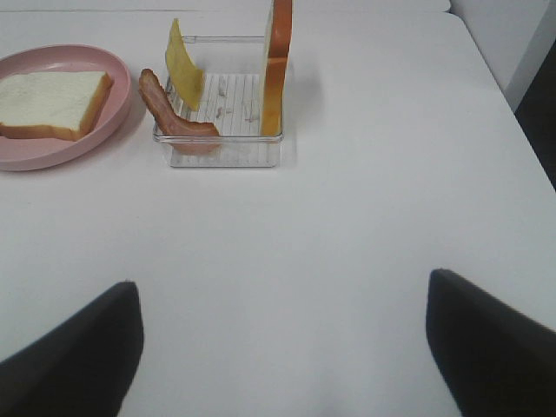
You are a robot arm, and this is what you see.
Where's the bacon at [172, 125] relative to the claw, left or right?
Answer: left
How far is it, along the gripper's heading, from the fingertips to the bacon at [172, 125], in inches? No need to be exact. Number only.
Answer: 14
